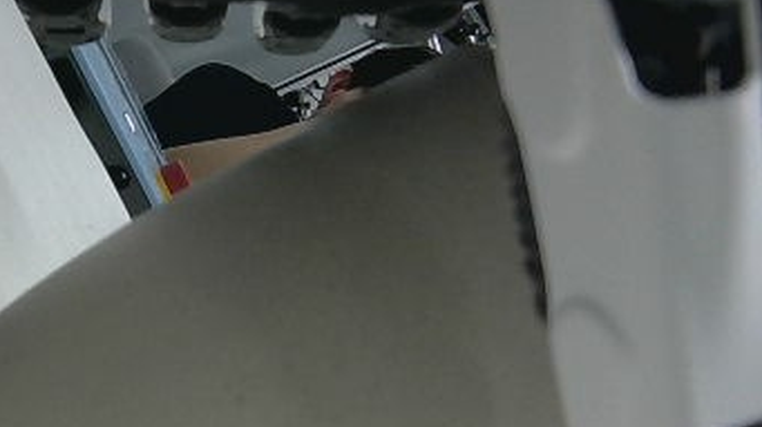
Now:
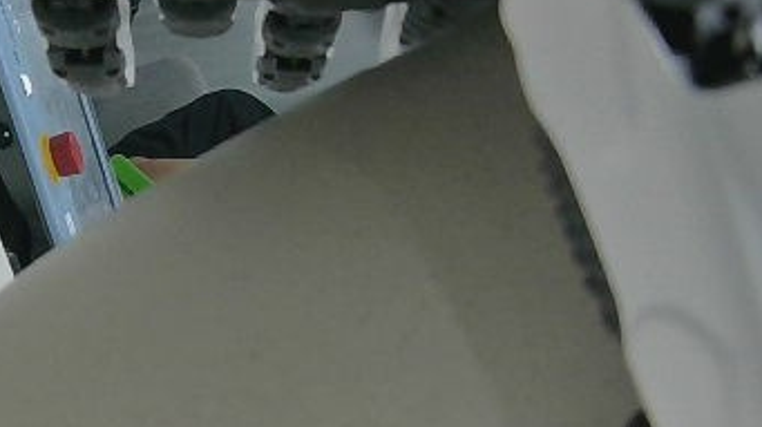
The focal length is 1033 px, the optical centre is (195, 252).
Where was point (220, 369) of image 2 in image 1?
out of view
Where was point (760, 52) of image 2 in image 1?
on the gripper
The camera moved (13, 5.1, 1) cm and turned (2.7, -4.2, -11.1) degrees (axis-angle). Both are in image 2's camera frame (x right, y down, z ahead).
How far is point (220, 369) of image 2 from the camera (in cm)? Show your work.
In image 1: out of view, so can't triangulate
Depth by eye ≈ 11.9 cm
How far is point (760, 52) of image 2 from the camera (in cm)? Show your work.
In image 1: it moves with the camera, so can't triangulate
Depth by eye ≈ 7.3 cm
